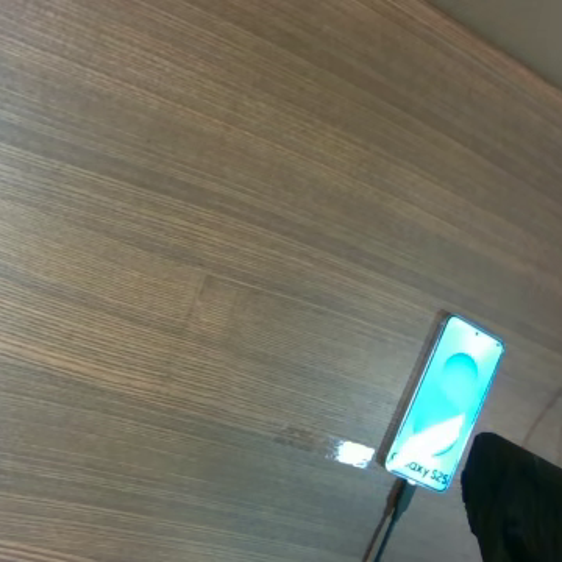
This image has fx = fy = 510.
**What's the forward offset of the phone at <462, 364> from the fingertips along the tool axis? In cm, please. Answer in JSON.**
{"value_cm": 29.7}

